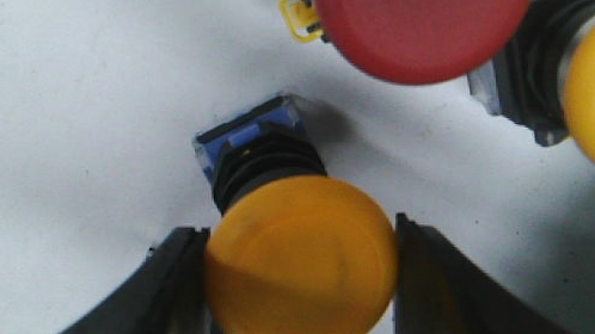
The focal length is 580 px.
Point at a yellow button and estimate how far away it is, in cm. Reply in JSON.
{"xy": [302, 253], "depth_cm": 11.0}
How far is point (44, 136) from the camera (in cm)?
17.8
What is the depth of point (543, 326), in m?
0.083
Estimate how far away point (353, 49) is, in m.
0.102
